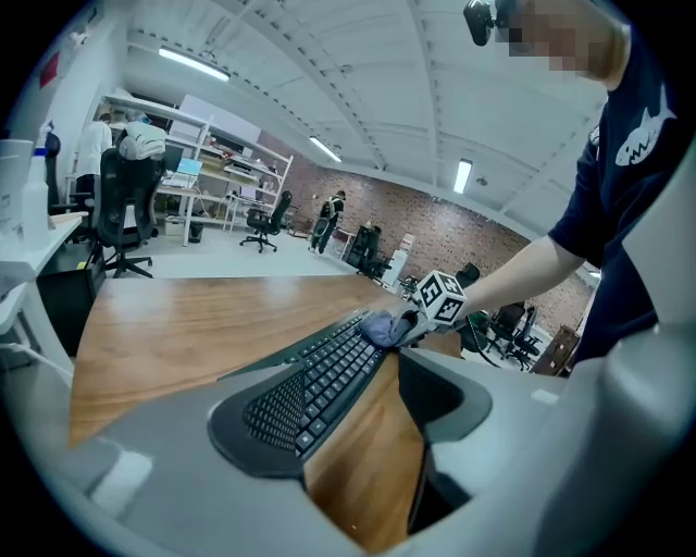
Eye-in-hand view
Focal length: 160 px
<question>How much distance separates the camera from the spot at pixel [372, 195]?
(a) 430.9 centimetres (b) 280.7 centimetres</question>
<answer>(a)</answer>
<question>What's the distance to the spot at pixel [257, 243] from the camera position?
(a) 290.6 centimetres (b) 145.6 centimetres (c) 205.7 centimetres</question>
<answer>(a)</answer>
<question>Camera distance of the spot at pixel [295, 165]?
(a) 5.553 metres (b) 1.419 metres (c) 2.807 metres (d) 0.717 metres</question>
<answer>(a)</answer>
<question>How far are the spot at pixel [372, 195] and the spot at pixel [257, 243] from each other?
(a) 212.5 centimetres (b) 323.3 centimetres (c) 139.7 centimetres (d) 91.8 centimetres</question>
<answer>(b)</answer>
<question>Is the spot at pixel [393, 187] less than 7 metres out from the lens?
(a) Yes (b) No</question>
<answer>(a)</answer>
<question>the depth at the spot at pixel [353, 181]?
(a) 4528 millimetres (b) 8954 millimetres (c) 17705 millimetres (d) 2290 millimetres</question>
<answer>(a)</answer>
